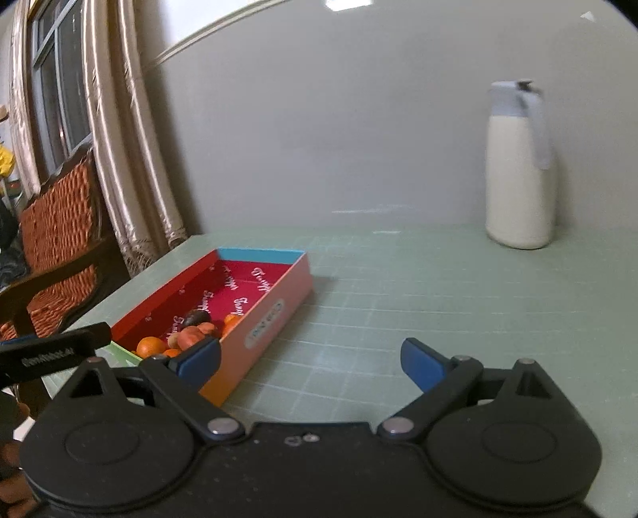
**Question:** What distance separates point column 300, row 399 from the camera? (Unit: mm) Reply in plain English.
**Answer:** The distance from the camera to point column 300, row 399 is 247 millimetres.

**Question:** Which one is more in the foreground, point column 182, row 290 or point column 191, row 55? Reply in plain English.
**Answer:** Comparing how far point column 182, row 290 and point column 191, row 55 are from the camera, the nearer is point column 182, row 290.

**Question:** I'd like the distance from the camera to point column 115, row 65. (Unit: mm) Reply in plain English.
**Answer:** The picture puts point column 115, row 65 at a depth of 527 millimetres.

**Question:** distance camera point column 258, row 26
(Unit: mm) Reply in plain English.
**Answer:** The distance from the camera to point column 258, row 26 is 480 millimetres.

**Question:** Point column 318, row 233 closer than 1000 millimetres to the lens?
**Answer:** yes

